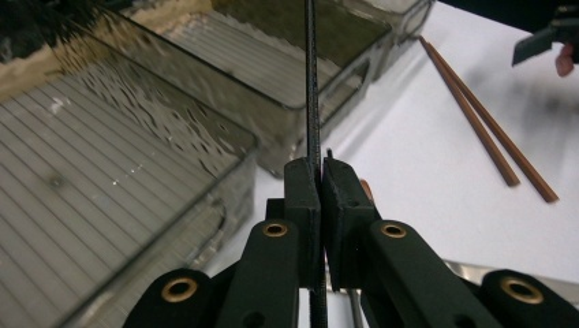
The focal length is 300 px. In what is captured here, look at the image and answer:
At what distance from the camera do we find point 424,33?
41.7cm

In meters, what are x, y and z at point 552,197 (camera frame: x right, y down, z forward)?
(0.226, 0.029, 0.253)

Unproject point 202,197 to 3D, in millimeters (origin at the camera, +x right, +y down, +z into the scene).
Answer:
(-40, 15, 136)

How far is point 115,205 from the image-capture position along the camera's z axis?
0.210 m

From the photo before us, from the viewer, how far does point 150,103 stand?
0.217 metres

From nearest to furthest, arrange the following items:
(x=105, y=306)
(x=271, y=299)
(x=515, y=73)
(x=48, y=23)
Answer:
(x=271, y=299) → (x=105, y=306) → (x=48, y=23) → (x=515, y=73)

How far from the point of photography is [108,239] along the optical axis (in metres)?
0.195

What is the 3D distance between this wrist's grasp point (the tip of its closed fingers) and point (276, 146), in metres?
0.104

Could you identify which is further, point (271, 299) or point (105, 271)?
point (105, 271)

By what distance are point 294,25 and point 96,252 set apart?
285mm

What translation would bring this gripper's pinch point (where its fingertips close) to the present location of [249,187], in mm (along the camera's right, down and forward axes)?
(-35, 7, 70)

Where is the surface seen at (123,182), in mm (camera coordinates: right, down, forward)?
(-125, 14, 222)

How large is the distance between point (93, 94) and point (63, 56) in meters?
0.041

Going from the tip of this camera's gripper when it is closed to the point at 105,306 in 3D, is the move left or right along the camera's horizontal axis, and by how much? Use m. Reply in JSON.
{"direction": "left", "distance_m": 0.081}

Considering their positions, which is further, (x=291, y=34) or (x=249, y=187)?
(x=291, y=34)

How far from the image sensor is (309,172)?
0.096 metres

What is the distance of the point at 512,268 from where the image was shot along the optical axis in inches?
8.43

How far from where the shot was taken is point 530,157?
0.945 ft

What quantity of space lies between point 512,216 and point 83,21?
412mm

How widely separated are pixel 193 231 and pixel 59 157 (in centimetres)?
16.0

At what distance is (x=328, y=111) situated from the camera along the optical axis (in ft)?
0.773

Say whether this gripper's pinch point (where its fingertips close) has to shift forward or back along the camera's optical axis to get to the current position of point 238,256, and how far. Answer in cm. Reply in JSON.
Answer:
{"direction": "forward", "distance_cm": 8.6}

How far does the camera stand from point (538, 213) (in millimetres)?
247

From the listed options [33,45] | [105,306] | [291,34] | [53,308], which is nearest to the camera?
[105,306]

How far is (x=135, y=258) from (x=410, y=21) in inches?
12.90

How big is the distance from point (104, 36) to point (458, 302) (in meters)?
0.321

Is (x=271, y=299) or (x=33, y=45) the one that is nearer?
(x=271, y=299)
